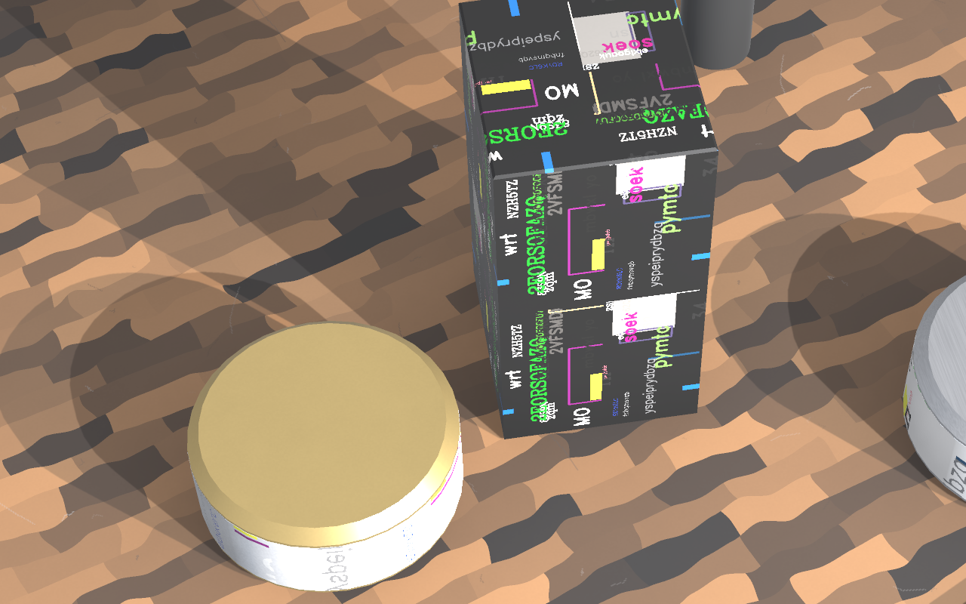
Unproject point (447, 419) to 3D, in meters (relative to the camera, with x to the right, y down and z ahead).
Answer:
(-0.011, 0.036, 0.657)

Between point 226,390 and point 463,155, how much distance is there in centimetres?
15.2

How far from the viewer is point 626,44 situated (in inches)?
24.47

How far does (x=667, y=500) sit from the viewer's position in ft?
2.222

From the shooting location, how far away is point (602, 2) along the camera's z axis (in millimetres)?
633

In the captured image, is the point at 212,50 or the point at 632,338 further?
the point at 212,50

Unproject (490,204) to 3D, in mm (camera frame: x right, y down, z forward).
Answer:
(2, -28, 612)

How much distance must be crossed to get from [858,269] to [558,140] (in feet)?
0.574

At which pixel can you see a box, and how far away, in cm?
[588, 208], 60.8 cm

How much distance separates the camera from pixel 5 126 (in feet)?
2.583

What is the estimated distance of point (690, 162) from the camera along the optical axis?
598mm

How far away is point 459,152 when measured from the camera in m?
0.772

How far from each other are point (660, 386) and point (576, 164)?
114 millimetres

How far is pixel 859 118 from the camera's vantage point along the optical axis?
776 mm

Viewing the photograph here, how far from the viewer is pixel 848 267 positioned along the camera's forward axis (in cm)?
73.3

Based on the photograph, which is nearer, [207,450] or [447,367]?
[207,450]

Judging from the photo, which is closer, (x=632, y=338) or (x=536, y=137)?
(x=536, y=137)

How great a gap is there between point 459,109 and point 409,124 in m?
0.020
